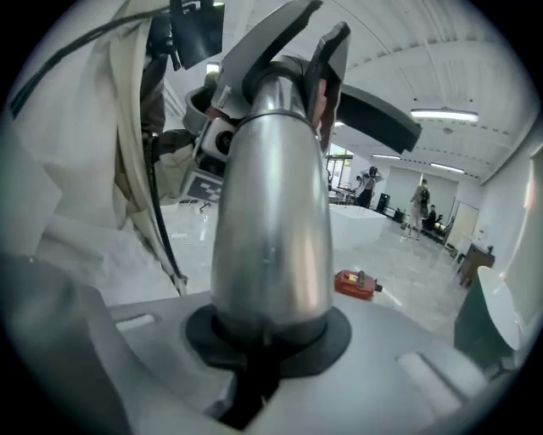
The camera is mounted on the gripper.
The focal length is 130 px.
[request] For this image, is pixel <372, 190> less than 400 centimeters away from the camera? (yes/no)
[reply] yes
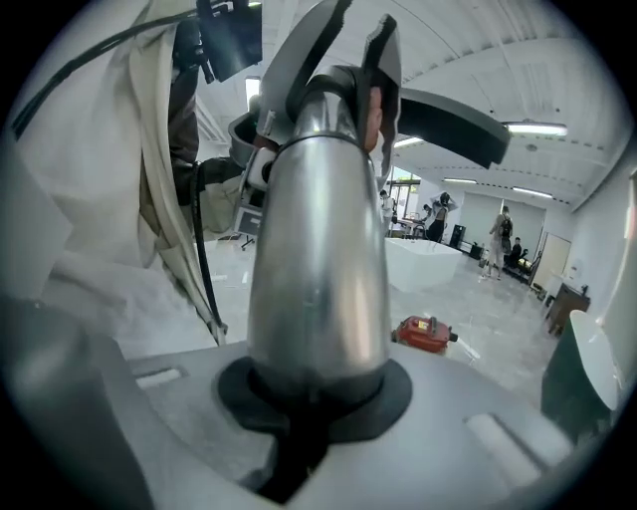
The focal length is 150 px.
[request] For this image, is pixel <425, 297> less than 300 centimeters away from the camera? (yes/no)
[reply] yes
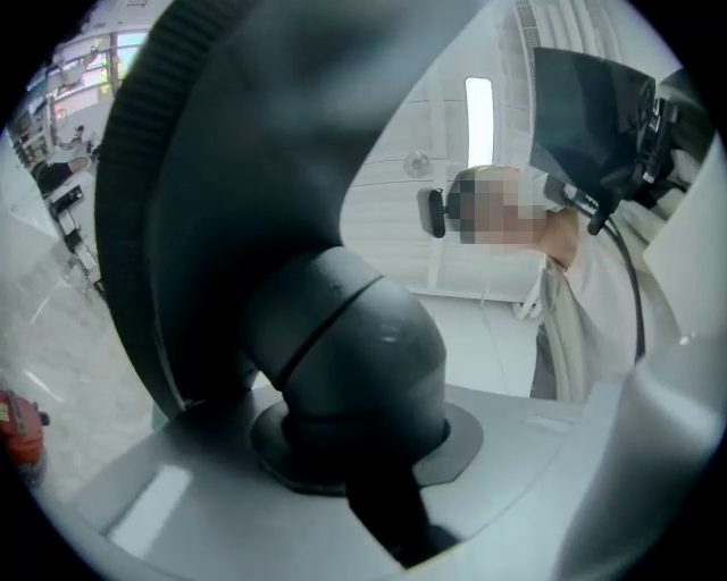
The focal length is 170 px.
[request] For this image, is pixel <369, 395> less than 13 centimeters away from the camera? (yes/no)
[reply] yes
